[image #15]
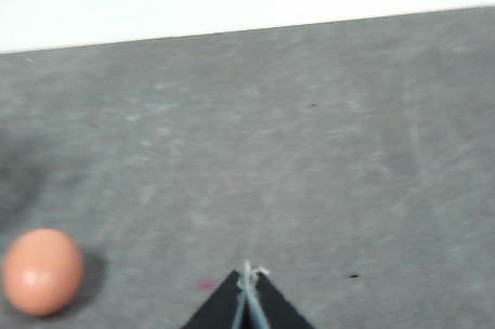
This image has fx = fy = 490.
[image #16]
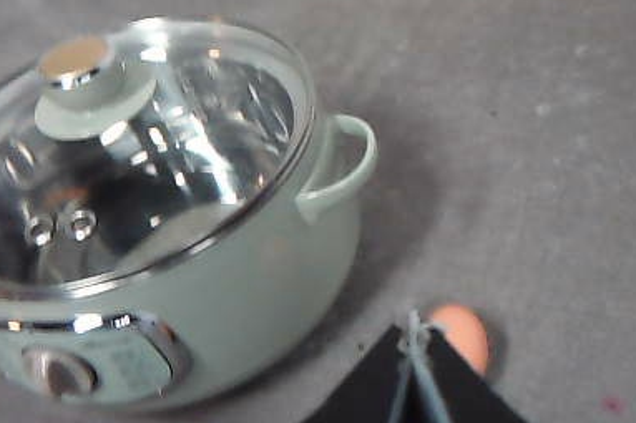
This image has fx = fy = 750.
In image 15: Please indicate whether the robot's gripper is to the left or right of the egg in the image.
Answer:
Right.
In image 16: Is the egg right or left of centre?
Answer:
Right.
